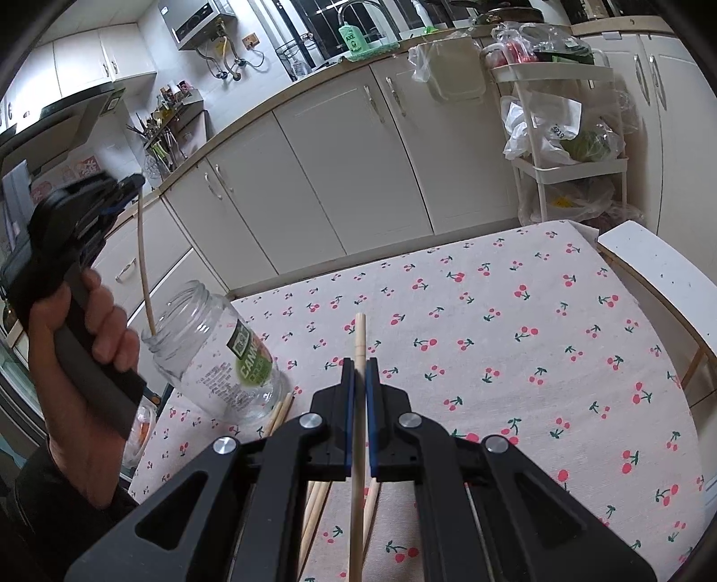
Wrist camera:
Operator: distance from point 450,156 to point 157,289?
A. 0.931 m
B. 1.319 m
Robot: B.
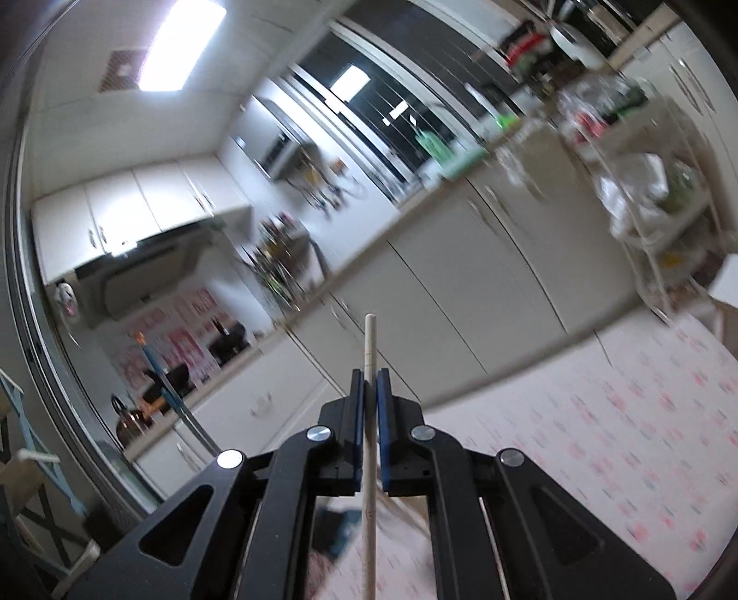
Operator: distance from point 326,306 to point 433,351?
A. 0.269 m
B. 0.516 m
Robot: B.
